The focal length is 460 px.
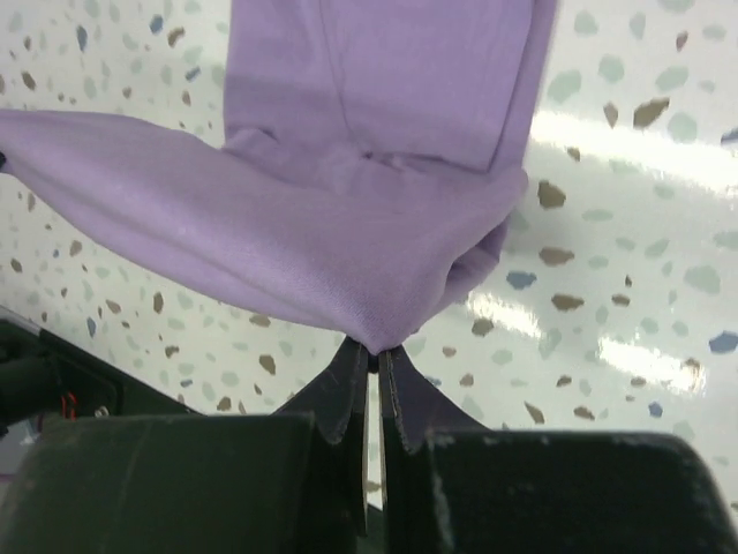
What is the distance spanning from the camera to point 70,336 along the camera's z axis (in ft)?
1.58

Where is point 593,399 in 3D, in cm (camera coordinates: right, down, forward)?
(14.1, 7.6, 29.6)

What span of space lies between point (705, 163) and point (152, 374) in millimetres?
476

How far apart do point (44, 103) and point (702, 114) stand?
54.2cm

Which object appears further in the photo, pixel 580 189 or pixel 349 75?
pixel 349 75

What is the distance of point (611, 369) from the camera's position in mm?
289

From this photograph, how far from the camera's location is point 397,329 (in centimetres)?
12.8

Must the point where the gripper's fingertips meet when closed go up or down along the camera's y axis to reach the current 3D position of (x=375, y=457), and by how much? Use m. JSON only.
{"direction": "down", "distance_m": 0.021}

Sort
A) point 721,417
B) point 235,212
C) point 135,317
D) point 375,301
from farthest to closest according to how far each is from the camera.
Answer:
point 135,317
point 721,417
point 235,212
point 375,301

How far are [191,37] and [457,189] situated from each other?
9.93 inches

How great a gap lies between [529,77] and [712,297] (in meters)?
0.17

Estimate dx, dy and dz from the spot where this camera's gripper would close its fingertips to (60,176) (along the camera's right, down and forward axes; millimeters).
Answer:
(-126, -61, 30)

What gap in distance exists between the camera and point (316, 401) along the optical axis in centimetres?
8.6

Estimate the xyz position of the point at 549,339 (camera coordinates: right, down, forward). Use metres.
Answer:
(0.113, 0.037, 0.300)

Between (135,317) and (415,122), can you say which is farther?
(135,317)

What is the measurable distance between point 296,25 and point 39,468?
35.2 cm

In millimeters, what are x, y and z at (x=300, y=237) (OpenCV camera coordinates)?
(-25, -15, 146)

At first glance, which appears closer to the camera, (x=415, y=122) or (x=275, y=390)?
(x=415, y=122)

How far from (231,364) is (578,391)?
28.4cm

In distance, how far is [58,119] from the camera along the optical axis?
0.20 meters

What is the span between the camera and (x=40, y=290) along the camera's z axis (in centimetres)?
48.5

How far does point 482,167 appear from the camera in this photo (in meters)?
0.28

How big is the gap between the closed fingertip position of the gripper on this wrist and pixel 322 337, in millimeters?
220

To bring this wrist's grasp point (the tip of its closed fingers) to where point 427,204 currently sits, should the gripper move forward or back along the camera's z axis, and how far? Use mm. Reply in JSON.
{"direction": "forward", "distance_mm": 142}

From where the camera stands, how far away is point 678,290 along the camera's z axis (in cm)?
26.7

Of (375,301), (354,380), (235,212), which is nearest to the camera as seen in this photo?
(354,380)

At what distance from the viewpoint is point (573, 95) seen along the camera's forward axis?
0.27 meters
